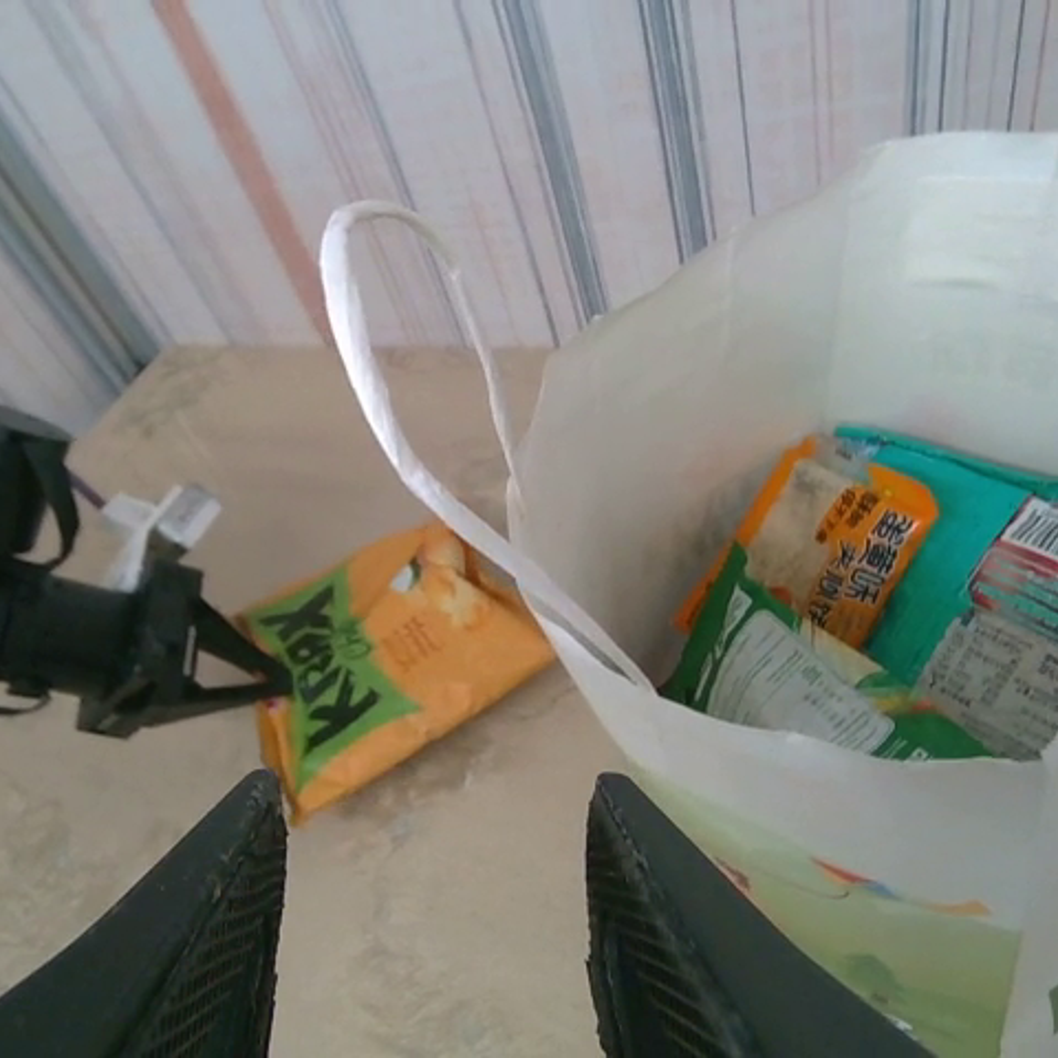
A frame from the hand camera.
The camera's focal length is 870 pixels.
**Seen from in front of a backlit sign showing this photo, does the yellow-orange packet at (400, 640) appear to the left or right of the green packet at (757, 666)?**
Left

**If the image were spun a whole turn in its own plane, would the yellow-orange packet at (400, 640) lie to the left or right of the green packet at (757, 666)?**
Left

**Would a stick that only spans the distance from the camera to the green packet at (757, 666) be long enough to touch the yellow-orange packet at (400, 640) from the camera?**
No

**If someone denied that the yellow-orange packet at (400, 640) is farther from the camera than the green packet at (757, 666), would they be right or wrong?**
Wrong

